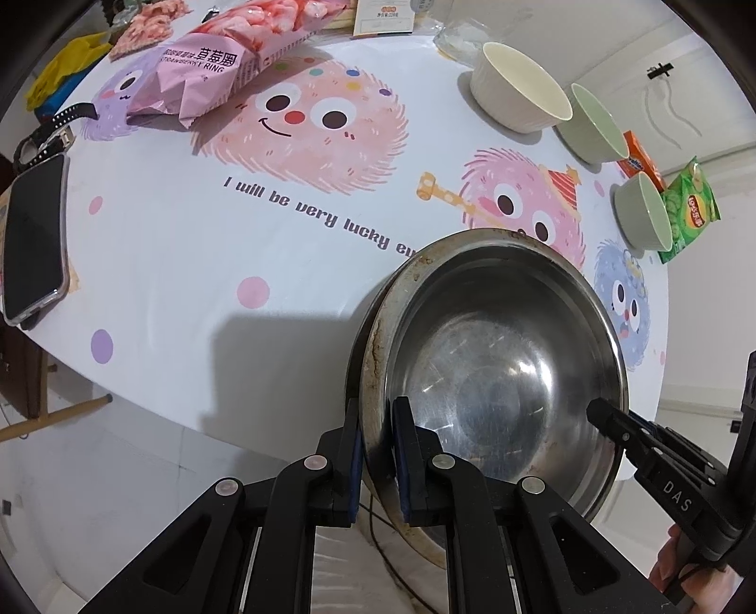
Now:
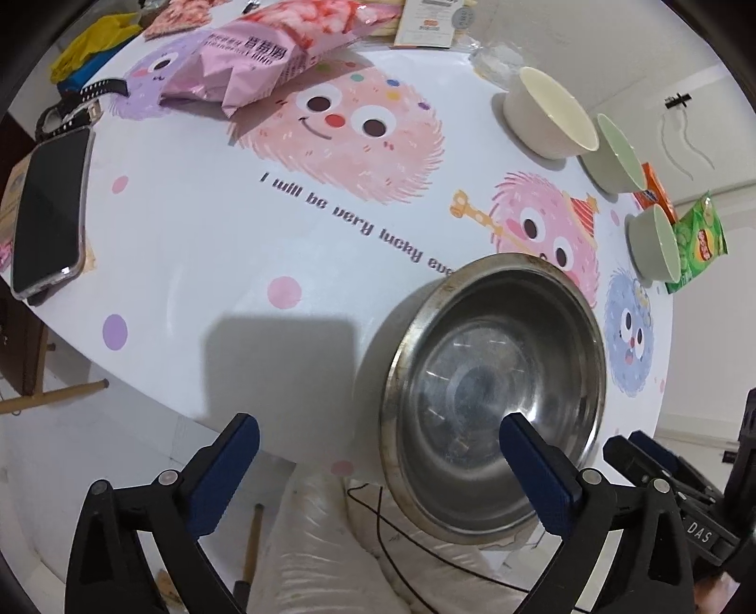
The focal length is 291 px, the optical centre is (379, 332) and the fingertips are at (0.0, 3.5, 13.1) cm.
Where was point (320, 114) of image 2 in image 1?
[279, 113]
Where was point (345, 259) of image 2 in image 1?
[310, 253]
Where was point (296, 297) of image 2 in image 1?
[265, 296]
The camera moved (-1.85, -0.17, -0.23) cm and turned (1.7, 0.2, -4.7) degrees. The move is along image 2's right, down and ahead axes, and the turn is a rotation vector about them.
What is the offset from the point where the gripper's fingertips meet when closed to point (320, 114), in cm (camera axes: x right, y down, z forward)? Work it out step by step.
Same point in image 1: (279, 113)
Lens distortion: too large to triangulate
Depth by eye ~ 17.8 cm
Right of the camera ~ -4.7 cm
Down from the camera ~ -17.1 cm
Offset = (right, down, depth) - fingertips = (-4.7, -17.1, 17.8) - (0.0, 3.5, 13.1) = (-4.7, -20.6, 4.7) cm
Is that point where the fingertips would close? no
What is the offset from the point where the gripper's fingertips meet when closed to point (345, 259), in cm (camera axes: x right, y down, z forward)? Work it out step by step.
Same point in image 1: (310, 253)
Lens distortion: small
With the camera's turn undone = (310, 253) rotated by (-1.7, -0.2, 4.7) degrees = (316, 257)
Parallax in x = 316 - 345 = -29 px
Pixels from centre = 316 - 379 = -63 px
Depth = (focal length * move right - pixels from centre * move ahead) / parallax = (291 * (-1.85) - (-63) * (-0.23)) / (-29) = (-538.35 - 14.49) / (-29) = -552.84 / (-29) = 19.1 cm
Right of the camera ~ -2.3 cm
Down from the camera ~ -4.9 cm
Offset = (right, down, depth) - fingertips = (-2.3, -4.9, 19.1) - (0.0, 3.5, 13.1) = (-2.3, -8.4, 6.0) cm
Is that point where the fingertips would close? no
